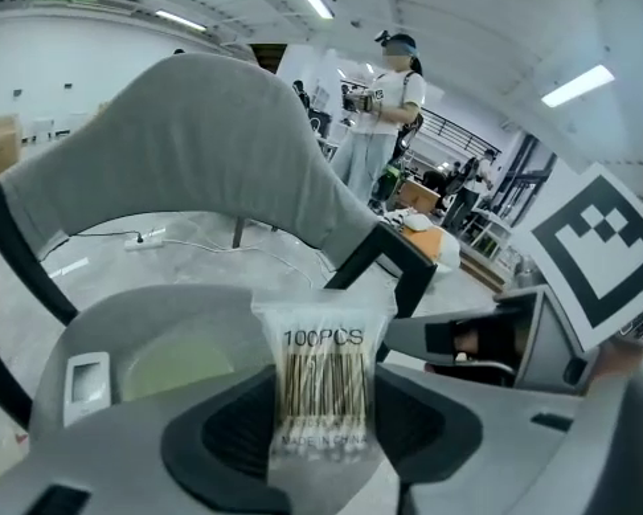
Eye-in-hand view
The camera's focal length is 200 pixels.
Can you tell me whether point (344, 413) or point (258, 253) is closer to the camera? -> Point (344, 413)
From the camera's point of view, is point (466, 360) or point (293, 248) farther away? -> Point (293, 248)
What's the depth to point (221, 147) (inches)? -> 11.9 inches
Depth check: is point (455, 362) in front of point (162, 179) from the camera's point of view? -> Yes
